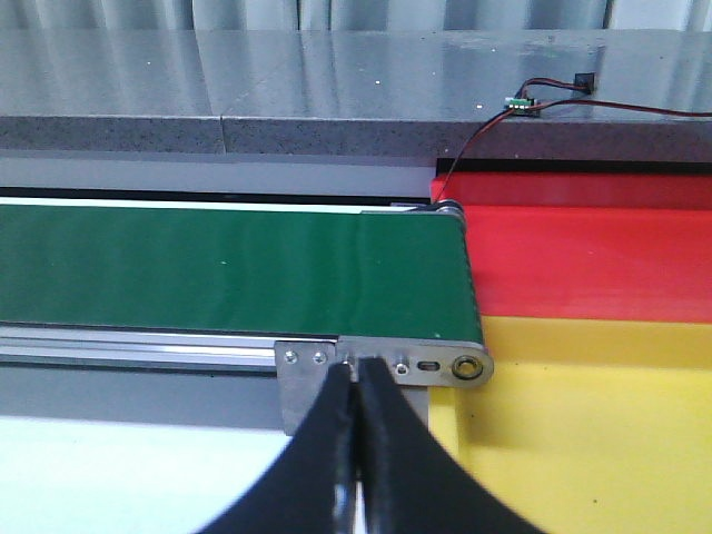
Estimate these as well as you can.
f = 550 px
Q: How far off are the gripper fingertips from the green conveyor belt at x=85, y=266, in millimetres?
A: 300mm
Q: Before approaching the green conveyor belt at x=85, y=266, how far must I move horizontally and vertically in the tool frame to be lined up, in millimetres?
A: left: 178mm / down: 62mm
